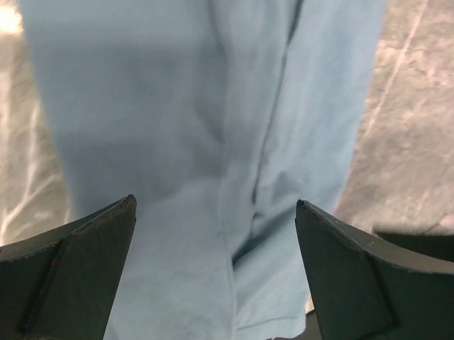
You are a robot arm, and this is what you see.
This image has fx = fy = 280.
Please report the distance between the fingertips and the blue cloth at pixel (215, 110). From the fingertips, the distance to the blue cloth at pixel (215, 110) comes to 7.1cm.
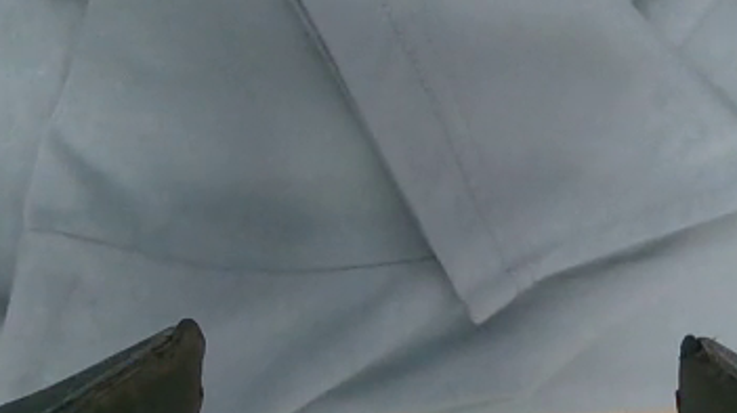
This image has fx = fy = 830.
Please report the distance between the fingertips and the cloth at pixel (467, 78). From the fingertips, the distance to the cloth at pixel (467, 78) comes to 9.4cm.
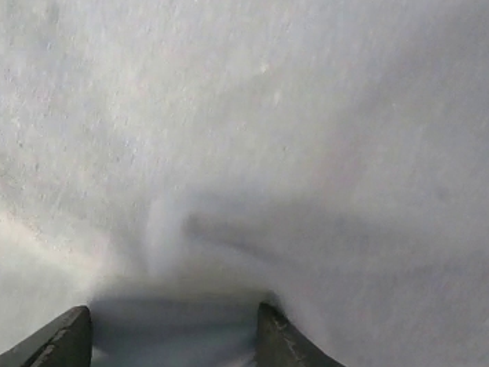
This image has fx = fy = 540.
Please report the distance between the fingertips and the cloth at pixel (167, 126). From the fingertips, the distance to the cloth at pixel (167, 126) comes to 5.2cm.
